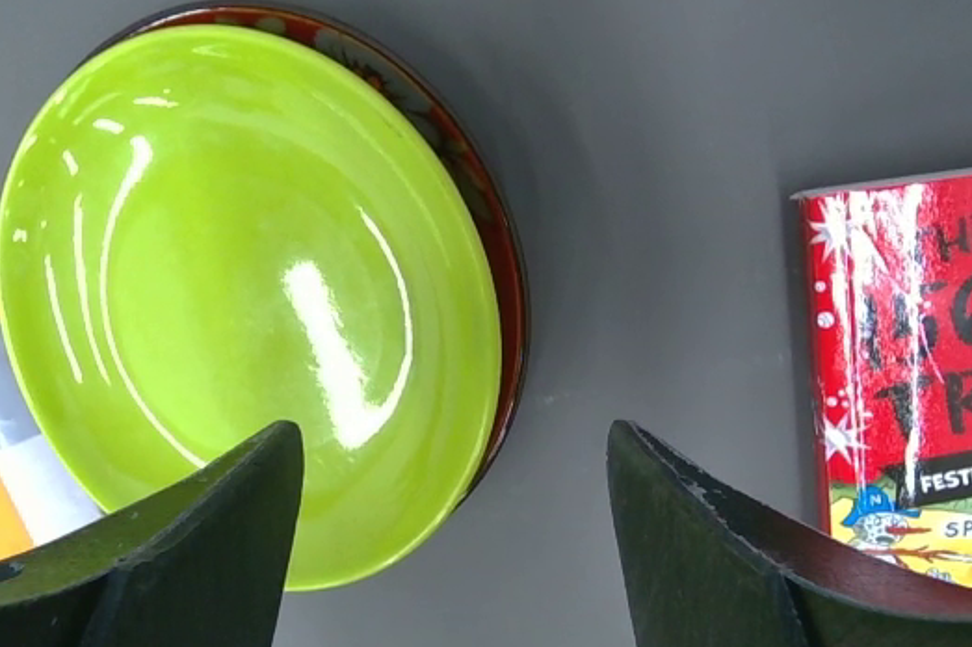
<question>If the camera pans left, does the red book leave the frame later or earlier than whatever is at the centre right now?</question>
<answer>earlier</answer>
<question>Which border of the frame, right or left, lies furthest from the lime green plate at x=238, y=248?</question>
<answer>right</answer>
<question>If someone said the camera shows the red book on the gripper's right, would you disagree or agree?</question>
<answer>agree</answer>
